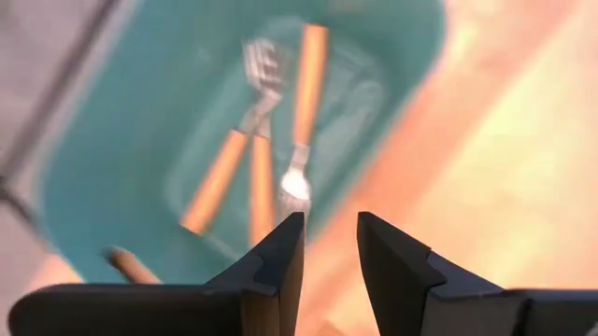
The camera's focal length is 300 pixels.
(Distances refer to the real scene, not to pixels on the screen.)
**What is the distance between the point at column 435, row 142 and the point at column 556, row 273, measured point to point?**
Roughly 13.8 cm.

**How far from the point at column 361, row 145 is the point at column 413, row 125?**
Somewhere around 4.8 cm.

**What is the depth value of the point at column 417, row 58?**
It's roughly 21.8 cm from the lens.

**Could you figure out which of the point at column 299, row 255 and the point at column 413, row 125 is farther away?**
Farther: the point at column 413, row 125

